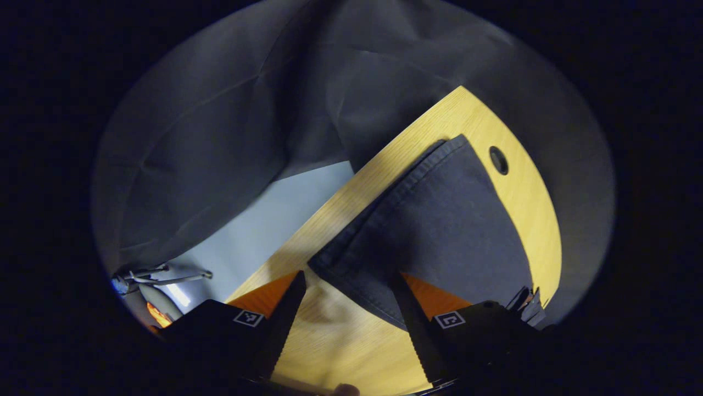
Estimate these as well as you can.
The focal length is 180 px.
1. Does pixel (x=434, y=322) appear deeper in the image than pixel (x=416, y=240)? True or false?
False.
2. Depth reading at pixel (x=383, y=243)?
147 millimeters.
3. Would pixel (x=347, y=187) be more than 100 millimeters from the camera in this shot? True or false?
True.
